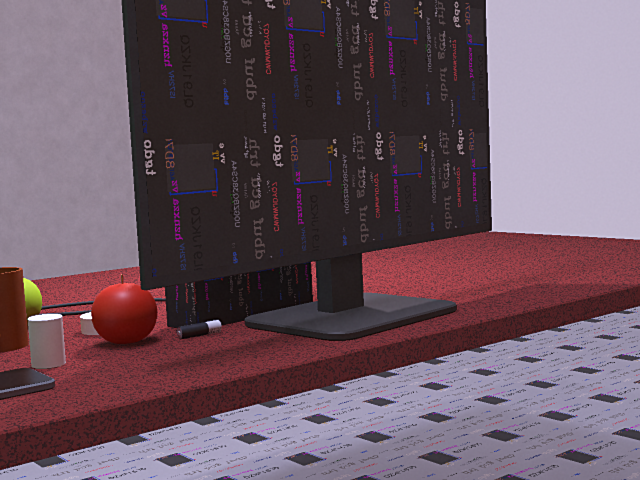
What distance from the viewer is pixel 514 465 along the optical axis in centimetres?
228.6

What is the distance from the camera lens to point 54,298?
1353mm

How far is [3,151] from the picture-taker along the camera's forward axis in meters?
4.283

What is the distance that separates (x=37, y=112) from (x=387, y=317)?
374.0 cm

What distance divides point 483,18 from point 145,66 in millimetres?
569

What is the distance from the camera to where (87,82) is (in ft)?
15.129

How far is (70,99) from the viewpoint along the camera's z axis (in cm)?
454.1

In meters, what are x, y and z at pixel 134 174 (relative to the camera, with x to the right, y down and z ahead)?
(-0.175, -0.062, 0.863)

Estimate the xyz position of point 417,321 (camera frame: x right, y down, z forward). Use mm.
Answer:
(111, 93, 1041)

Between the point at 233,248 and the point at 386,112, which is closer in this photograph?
the point at 233,248

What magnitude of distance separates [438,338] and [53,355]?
402 millimetres

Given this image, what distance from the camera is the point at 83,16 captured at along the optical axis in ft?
15.031

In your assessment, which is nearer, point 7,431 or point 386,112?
point 7,431

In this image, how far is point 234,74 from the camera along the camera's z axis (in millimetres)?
938

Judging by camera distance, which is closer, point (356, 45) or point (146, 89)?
point (146, 89)

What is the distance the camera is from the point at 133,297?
97.7cm

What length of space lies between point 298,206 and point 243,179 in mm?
85
